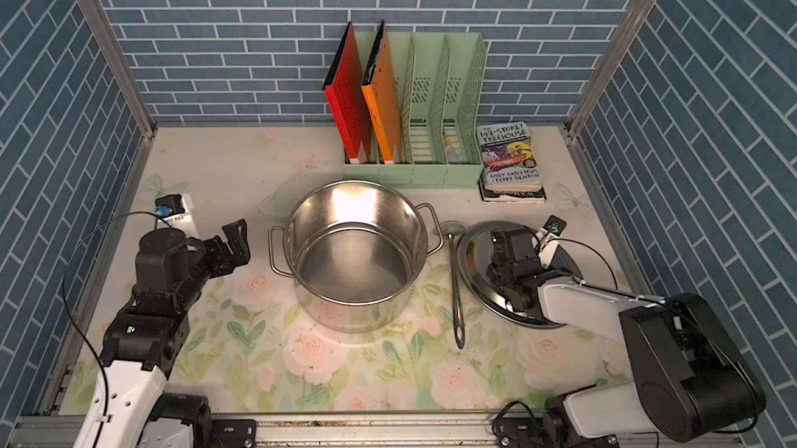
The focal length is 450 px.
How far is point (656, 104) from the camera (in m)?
0.952
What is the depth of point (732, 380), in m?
0.446
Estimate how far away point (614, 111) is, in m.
1.108
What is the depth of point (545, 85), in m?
1.178
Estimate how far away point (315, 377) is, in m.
0.822
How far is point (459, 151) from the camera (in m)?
1.175
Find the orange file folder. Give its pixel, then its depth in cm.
(377, 83), 90.5 cm
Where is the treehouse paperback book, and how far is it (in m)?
(509, 165), 1.089 m
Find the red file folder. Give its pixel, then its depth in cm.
(343, 86), 90.2 cm
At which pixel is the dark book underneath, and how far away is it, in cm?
(539, 193), 106.8 cm
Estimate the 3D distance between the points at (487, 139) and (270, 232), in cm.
63.2
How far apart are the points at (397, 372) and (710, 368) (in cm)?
49.6
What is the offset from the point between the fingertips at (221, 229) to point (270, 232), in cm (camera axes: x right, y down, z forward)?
7.9, 1.2, 3.9
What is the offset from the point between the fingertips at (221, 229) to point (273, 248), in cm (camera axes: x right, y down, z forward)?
8.7, 3.6, 1.9
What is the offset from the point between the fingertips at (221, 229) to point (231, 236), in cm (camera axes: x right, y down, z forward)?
4.0, -0.1, -8.8
